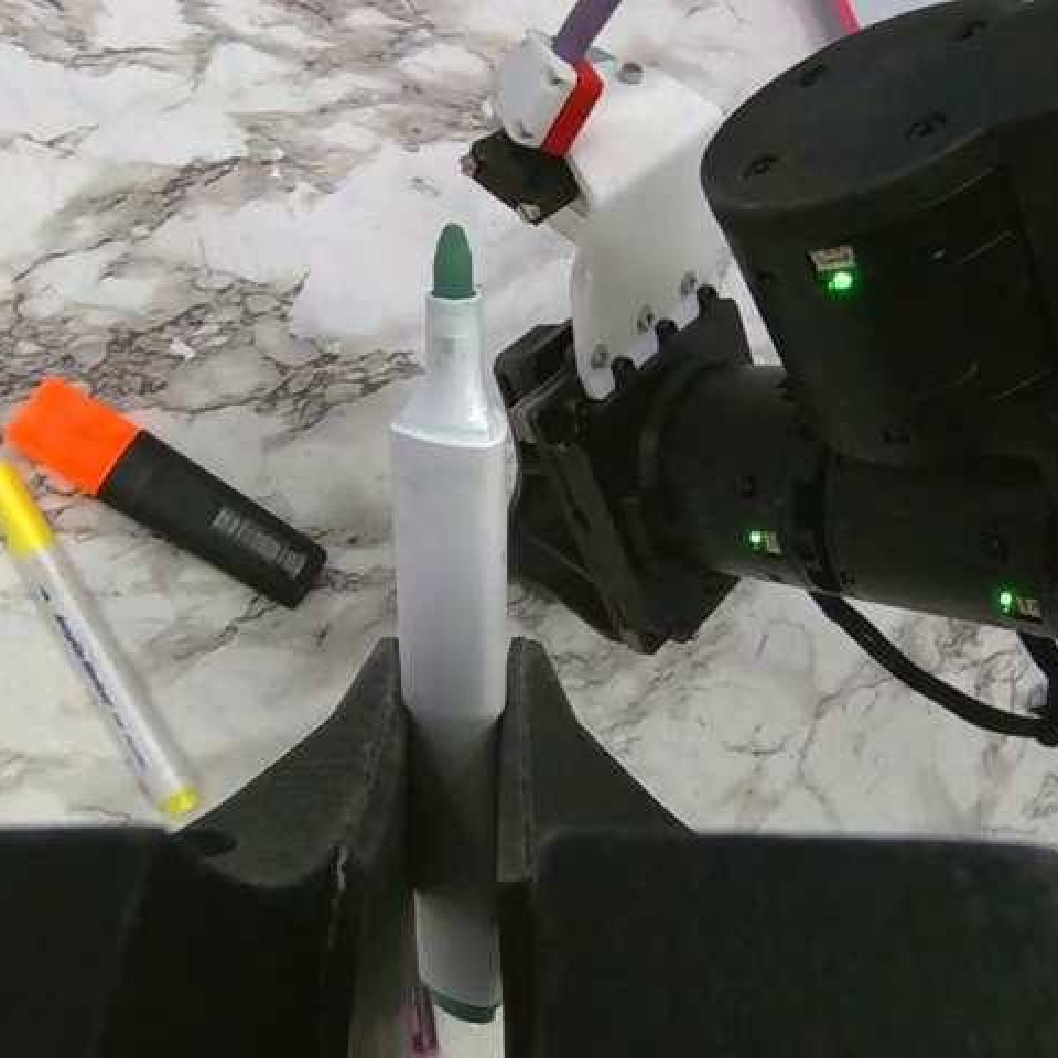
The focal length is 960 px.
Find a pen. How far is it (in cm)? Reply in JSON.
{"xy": [452, 530], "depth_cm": 10.2}
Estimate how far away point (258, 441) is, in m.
0.339
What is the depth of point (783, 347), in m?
0.174
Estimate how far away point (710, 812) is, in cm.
37.4
